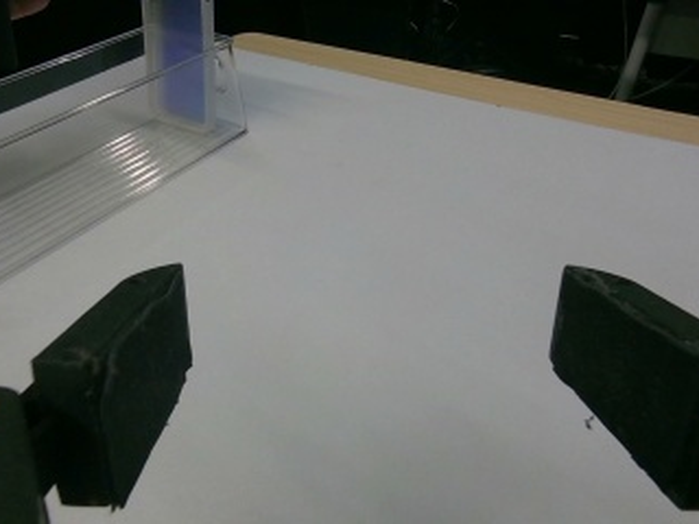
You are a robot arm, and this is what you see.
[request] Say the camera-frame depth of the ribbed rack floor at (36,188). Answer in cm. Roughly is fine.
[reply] Estimated at 34 centimetres.
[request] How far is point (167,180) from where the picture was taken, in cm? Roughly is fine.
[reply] Its depth is about 34 centimetres.
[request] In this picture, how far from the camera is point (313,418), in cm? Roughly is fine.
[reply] The depth is 20 centimetres.
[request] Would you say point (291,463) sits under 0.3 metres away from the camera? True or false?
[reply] true
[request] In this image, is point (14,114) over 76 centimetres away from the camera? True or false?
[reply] false
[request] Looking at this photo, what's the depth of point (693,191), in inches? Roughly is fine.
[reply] Roughly 12 inches from the viewpoint.
